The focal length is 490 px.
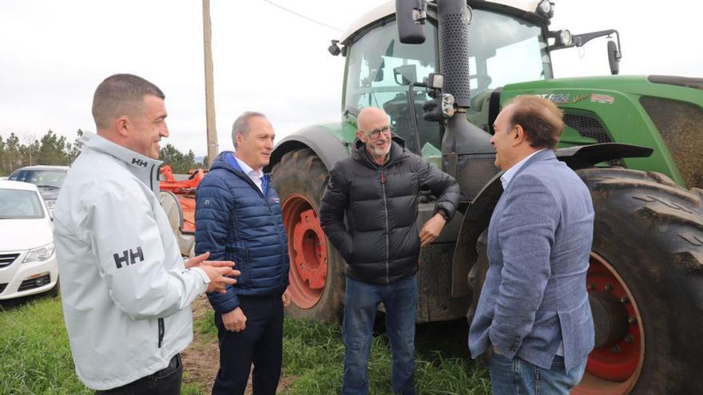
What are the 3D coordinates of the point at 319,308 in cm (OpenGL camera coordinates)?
(-26, -91, -399)

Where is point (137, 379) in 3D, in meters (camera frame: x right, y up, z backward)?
(-0.68, -0.58, -1.56)

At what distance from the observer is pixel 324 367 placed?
11.4 feet

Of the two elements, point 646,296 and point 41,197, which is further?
point 41,197

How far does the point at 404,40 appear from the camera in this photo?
275 centimetres

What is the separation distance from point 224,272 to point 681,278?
179 cm

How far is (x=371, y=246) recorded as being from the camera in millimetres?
2713

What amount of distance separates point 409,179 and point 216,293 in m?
1.22

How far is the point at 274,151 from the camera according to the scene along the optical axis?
15.1 feet

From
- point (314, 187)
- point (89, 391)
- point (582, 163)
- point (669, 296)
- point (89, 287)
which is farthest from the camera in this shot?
point (314, 187)

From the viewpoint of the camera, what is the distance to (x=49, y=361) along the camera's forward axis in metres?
3.60

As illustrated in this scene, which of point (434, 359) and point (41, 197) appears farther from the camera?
point (41, 197)

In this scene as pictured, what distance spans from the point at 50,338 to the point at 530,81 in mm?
4422

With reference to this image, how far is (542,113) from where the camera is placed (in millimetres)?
1693

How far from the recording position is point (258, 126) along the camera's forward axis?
2.57 meters

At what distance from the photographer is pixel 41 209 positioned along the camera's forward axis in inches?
256

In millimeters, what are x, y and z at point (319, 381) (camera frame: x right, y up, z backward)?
(-207, -1203, -3201)

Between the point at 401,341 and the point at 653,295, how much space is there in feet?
4.33

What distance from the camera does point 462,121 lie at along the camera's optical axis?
3.25 meters

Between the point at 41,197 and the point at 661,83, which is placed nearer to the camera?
the point at 661,83

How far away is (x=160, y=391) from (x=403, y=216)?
1557 mm

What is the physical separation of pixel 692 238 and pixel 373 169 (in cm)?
152

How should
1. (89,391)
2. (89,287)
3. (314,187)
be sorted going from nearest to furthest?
(89,287)
(89,391)
(314,187)
